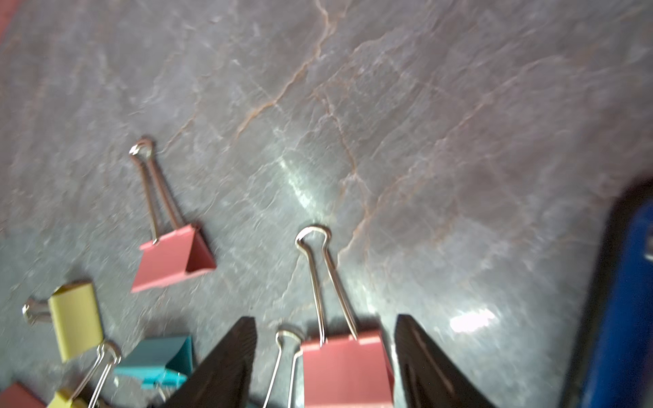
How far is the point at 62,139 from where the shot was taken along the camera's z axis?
18.4 cm

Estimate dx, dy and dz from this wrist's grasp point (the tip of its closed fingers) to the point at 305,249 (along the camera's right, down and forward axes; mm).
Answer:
(-11, -23, 47)

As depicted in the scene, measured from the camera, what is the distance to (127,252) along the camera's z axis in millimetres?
184

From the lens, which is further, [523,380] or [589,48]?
[523,380]

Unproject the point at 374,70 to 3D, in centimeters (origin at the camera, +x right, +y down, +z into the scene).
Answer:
(2.7, -6.3, 11.9)

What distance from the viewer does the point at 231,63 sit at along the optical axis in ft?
0.454

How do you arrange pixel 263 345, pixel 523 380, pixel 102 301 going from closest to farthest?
pixel 523 380, pixel 263 345, pixel 102 301

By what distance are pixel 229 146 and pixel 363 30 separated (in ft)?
0.323

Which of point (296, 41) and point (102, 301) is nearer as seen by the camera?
point (296, 41)

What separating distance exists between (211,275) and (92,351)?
0.545 ft

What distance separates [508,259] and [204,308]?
0.195 m

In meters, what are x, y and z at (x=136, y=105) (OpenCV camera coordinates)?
(-0.131, -0.063, 0.161)

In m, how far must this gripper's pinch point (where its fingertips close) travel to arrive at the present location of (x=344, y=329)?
0.056

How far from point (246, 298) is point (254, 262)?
2.6cm

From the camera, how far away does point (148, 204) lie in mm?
168

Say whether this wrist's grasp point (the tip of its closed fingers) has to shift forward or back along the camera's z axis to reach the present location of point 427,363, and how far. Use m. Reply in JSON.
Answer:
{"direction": "back", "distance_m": 0.025}

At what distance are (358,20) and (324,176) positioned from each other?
77 mm

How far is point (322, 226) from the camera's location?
13.7 centimetres

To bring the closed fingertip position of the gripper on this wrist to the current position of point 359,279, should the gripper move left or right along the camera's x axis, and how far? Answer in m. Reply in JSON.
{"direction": "right", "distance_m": 0.022}

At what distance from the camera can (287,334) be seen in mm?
153

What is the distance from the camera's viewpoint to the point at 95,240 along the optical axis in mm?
191

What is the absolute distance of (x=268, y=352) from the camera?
161 mm

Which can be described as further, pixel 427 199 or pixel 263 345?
pixel 263 345

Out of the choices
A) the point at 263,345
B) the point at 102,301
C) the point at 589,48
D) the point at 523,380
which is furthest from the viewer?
the point at 102,301

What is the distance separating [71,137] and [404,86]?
0.249 metres

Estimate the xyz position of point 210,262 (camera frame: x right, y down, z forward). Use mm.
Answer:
(-78, 40, 159)

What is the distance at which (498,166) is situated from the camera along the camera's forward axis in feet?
0.362
